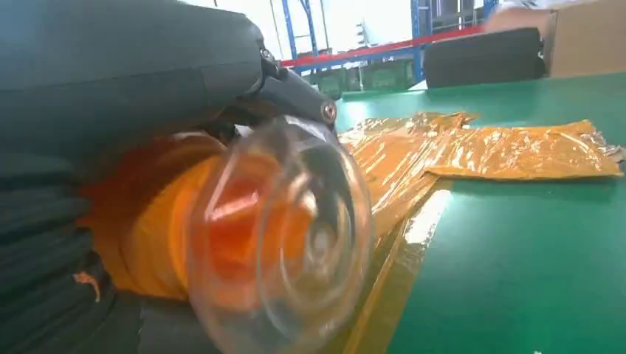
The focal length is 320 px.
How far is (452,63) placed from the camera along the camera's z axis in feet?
2.238

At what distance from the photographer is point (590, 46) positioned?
0.554 m

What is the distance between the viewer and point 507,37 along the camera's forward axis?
62.6cm

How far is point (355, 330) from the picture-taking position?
0.475ft

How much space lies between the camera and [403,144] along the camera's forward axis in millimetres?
362

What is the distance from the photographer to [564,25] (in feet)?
1.840

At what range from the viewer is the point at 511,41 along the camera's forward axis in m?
0.625

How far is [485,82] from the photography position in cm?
66.9
